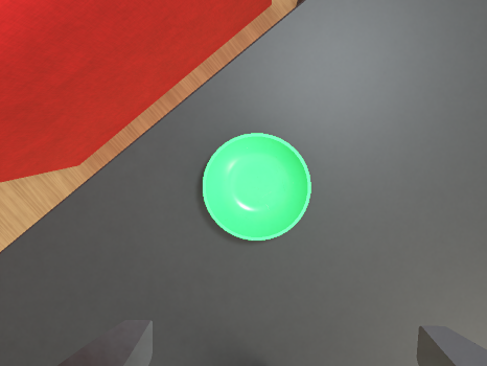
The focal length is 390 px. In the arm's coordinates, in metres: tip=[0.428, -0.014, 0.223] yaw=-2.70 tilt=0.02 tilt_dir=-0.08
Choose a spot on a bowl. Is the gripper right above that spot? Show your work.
Bowl: pixel (256, 186)
Spot straight below the gripper: (271, 190)
Gap right in the image ≈ -0.016 m
Gap up in the image ≈ 0.003 m
Image right, in the arm's axes = (cos(yaw), sin(yaw)) = (cos(-2.70), sin(-2.70)) = (-0.904, -0.427)
Image up, in the arm's axes = (-sin(yaw), cos(yaw)) = (0.427, -0.904)
Move = gap right × image right + gap up × image up = -0.016 × (-0.904, -0.427) + 0.003 × (0.427, -0.904) = (0.016, 0.004) m
New position = tip + move = (0.428, -0.014) + (0.016, 0.004) = (0.444, -0.010) m
Distance to move = √(0.016² + 0.004²) = 0.016 m
Lined up (within 0.02 m)? 0.016 < 0.02, so yes
